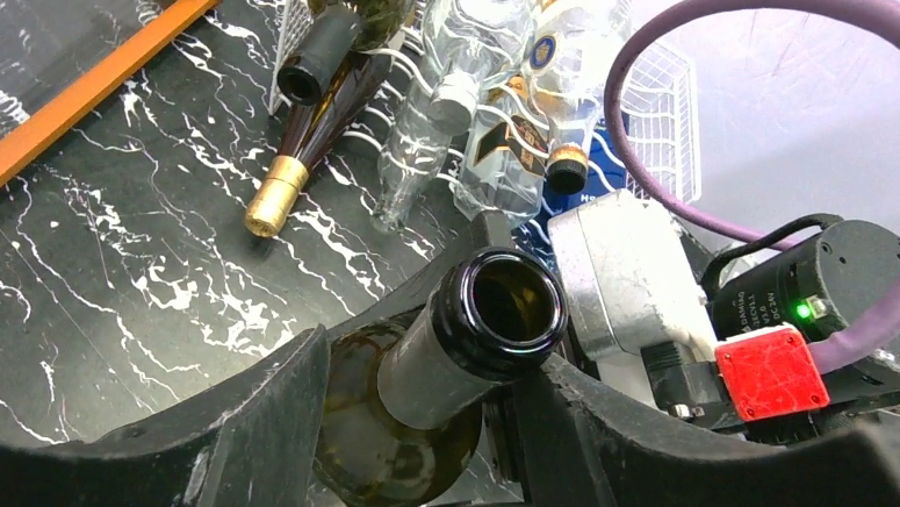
The brown wine bottle located at (355, 23) sideways from the fingers: how far? Use a full sentence. With respect to the gripper tips, the lateral displacement of the brown wine bottle located at (355, 23) is 44 mm left.
How far in the gripper's pointing direction does the brown wine bottle located at (355, 23) lie beyond the fingertips? Use a full sentence. The brown wine bottle located at (355, 23) lies ahead of the gripper tips, along the gripper axis, by 268 mm.
